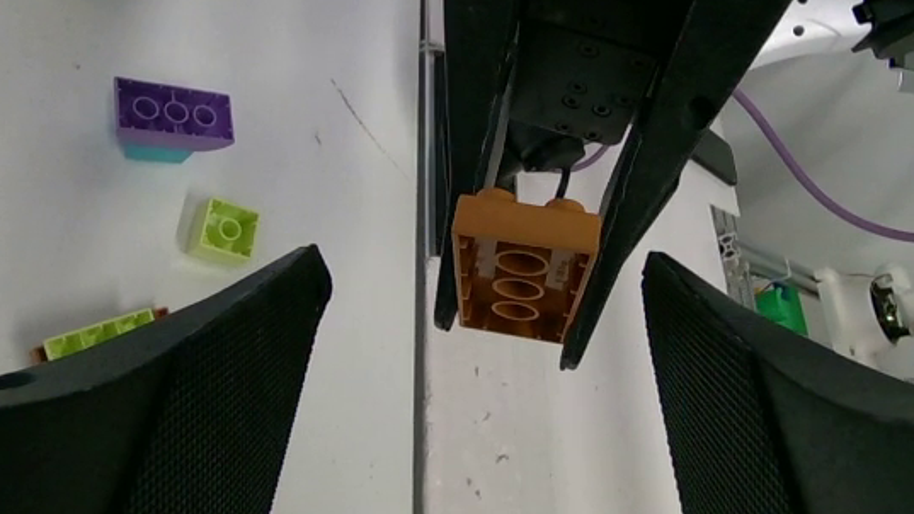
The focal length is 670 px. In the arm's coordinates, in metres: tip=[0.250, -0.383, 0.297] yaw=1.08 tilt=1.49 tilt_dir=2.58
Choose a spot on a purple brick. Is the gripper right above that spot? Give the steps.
Purple brick: at (174, 118)
Spot straight below the gripper: (480, 262)
Error right in the image ~ -0.026 m
Error up in the image ~ 0.168 m
Image right, in the arm's axes = (cos(yaw), sin(yaw)) = (cos(1.08), sin(1.08)) = (0.471, 0.882)
Image up, in the arm's axes = (-sin(yaw), cos(yaw)) = (-0.882, 0.471)
Move = error right * image right + error up * image up = -0.026 * (0.471, 0.882) + 0.168 * (-0.882, 0.471) = (-0.160, 0.056) m
Goal = tip + move = (0.250, -0.383) + (-0.160, 0.056) = (0.090, -0.327) m
Distance to move = sqrt((-0.160)**2 + 0.056**2) = 0.170 m
Lined up (within 0.02 m)? 0.170 >= 0.02, so no
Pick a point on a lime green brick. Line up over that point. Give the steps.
Lime green brick: at (223, 230)
Spot straight below the gripper: (480, 262)
Error right in the image ~ 0.024 m, ignoring height (the point only appears left of the landing spot because of the viewpoint)
Error up in the image ~ 0.123 m
Image right, in the arm's axes = (cos(yaw), sin(yaw)) = (cos(1.08), sin(1.08)) = (0.471, 0.882)
Image up, in the arm's axes = (-sin(yaw), cos(yaw)) = (-0.882, 0.471)
Move = error right * image right + error up * image up = 0.024 * (0.471, 0.882) + 0.123 * (-0.882, 0.471) = (-0.097, 0.079) m
Goal = tip + move = (0.250, -0.383) + (-0.097, 0.079) = (0.153, -0.304) m
Distance to move = sqrt((-0.097)**2 + 0.079**2) = 0.125 m
Lined up already (within 0.02 m)? 0.125 >= 0.02, so no
